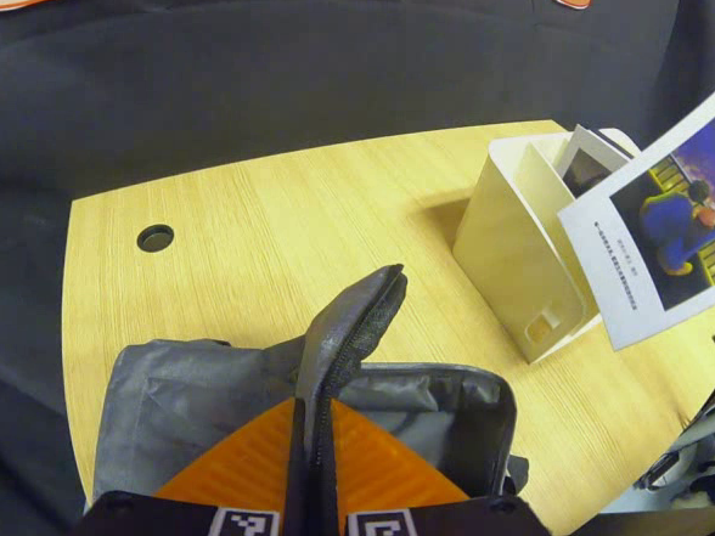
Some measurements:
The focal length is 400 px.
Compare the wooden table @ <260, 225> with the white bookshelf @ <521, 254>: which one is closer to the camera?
white bookshelf
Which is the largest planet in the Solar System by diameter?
Jupiter
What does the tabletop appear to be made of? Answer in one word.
Wood
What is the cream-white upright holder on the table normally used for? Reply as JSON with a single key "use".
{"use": "holding books or papers upright"}
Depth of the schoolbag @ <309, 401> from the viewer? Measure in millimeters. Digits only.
137
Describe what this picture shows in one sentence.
A gripper with orange fingers holds part of a dark grey bag on a table, with an upright holder and illustrated printed items to the right.
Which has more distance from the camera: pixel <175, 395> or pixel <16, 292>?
pixel <16, 292>
